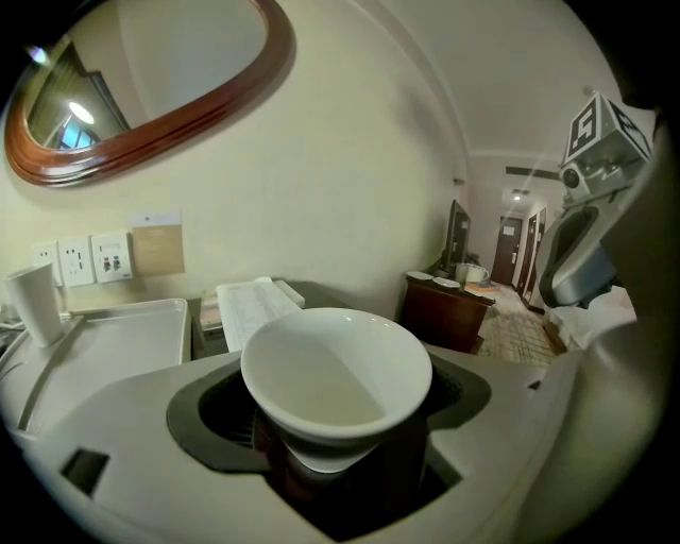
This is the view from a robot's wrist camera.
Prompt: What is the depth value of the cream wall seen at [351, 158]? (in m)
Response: 0.458 metres

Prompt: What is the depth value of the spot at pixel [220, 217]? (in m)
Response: 0.274 metres

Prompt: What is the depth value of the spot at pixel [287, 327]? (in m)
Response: 0.099 metres

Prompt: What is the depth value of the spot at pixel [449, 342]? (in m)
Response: 0.729 metres

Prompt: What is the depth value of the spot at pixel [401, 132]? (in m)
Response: 0.606 metres

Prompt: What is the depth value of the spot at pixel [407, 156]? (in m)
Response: 0.677 metres

